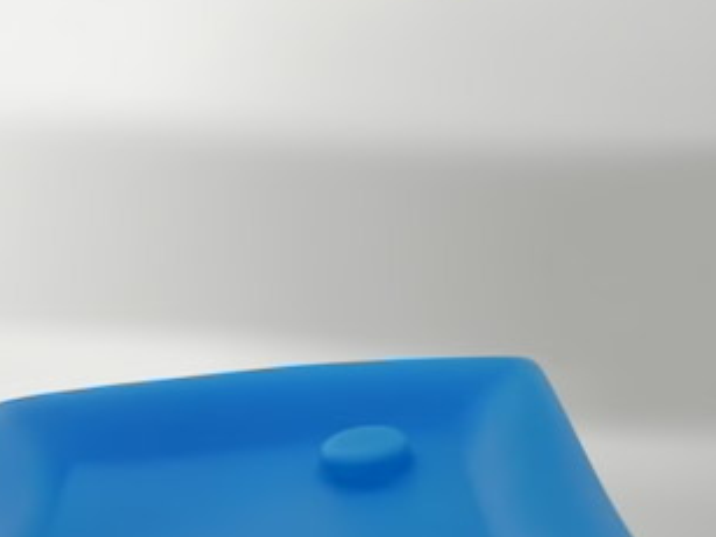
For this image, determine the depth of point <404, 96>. The distance between the lens and point <404, 96> is 23.3 centimetres.
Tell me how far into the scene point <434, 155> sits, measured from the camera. Point <434, 155> lies at roughly 23.6 centimetres from the camera.
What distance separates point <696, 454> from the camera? In camera coordinates, point <696, 454> has a depth of 25.3 centimetres.
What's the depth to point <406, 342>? Point <406, 342> is at a depth of 24.4 centimetres.
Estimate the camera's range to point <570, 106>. The camera is separated from point <570, 106> by 23.5 centimetres.
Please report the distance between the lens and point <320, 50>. Point <320, 50> lies at roughly 23.0 centimetres from the camera.
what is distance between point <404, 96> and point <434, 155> Taking depth into account, point <404, 96> and point <434, 155> are 1.3 centimetres apart.
